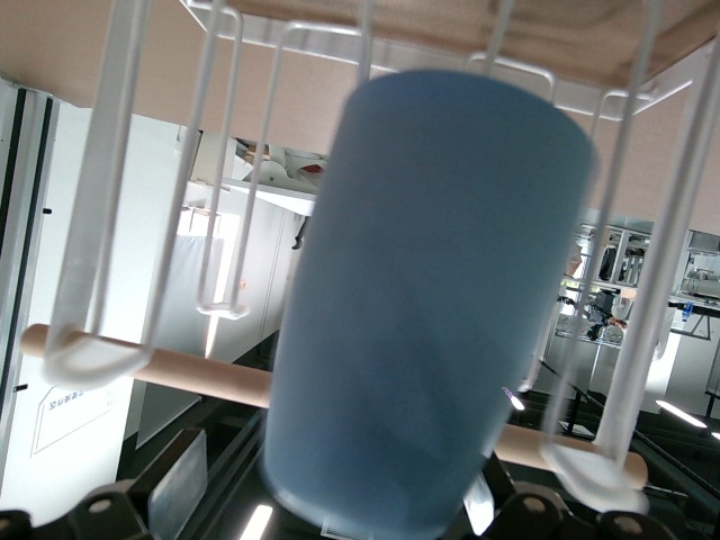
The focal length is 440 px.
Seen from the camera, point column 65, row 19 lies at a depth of 282 mm.
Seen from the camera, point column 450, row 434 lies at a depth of 105 mm.
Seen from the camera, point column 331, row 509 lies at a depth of 108 mm.
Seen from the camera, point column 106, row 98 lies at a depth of 158 mm.
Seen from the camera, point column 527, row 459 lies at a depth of 165 mm.
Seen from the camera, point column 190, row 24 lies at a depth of 250 mm.
